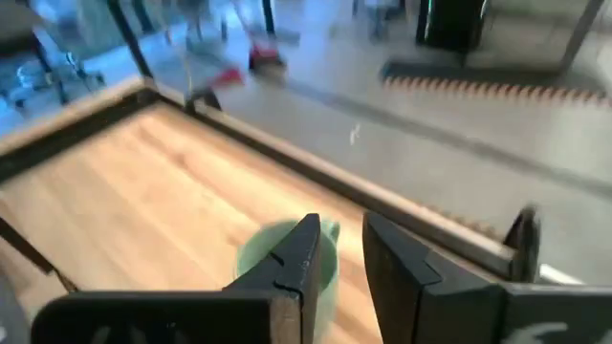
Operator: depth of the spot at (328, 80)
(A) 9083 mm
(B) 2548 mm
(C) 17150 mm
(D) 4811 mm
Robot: B
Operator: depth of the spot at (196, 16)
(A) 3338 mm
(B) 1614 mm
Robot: A
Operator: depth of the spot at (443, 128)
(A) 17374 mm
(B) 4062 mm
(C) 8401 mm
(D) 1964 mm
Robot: D
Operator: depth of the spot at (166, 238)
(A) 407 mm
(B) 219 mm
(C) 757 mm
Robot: A
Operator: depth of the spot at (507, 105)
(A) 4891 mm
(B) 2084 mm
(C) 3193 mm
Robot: B
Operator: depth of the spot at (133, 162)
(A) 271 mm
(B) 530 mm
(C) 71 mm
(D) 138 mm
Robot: B
